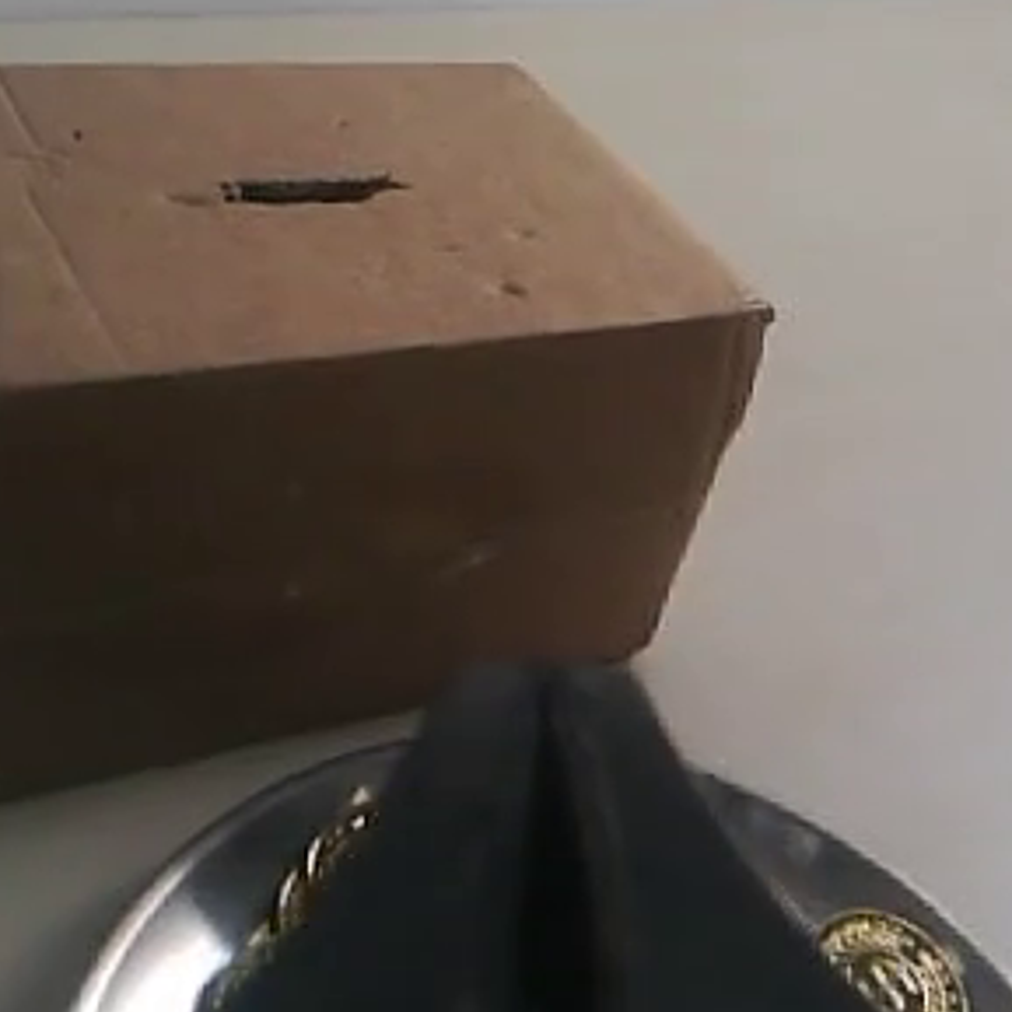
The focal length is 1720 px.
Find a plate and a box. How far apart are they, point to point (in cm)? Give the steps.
Plate: at (145, 989), depth ~ 31.4 cm
Box: at (232, 411), depth ~ 32.8 cm
Gap in the image plane ~ 10.5 cm
Depth gap = 32.8 - 31.4 = 1.4 cm
Straight-line distance = sqrt(gap in the image plane**2 + depth gap**2) = sqrt(10.5**2 + 1.4**2) = 10.6 cm
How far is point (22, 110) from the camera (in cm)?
39.2
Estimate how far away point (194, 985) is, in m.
0.321
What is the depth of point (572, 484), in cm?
38.8
